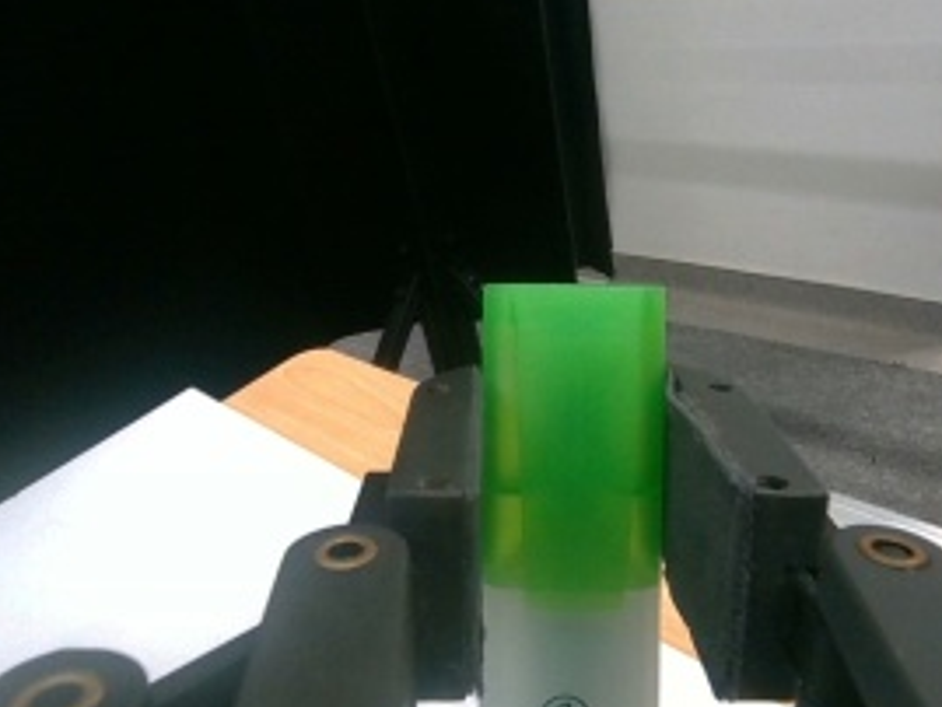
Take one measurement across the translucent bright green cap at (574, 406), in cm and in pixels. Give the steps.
Physical span ≈ 3.6 cm
Edges: (574, 288), (574, 589)
Apparent span = 589 − 288 = 301 px
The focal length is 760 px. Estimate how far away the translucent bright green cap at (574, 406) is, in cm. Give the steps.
Distance from the camera = focal length × physical span ÷ apparent span = 760 × 3.6 ÷ 301 = 9.1 cm
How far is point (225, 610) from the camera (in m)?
0.343
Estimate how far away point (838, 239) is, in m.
1.537
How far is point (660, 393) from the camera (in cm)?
9.2
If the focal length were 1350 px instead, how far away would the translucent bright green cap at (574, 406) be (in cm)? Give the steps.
Distance from the camera = focal length × physical span ÷ apparent span = 1350 × 3.6 ÷ 301 = 16.1 cm
